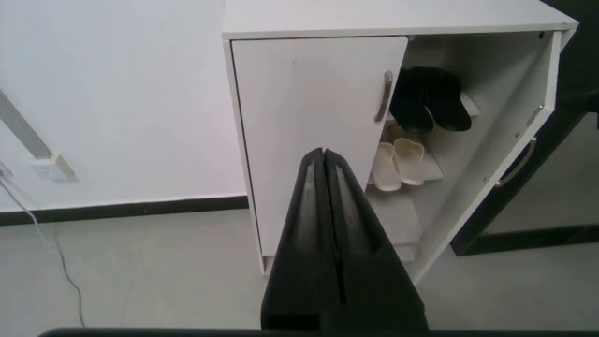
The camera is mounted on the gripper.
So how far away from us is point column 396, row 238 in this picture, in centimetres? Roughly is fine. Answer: Approximately 94 cm
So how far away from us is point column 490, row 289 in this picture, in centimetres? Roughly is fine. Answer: Approximately 102 cm
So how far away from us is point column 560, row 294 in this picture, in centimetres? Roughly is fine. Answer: Approximately 102 cm
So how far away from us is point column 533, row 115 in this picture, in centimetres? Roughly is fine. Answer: Approximately 53 cm
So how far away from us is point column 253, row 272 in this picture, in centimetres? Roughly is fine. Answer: Approximately 100 cm
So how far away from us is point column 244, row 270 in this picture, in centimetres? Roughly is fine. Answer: Approximately 101 cm
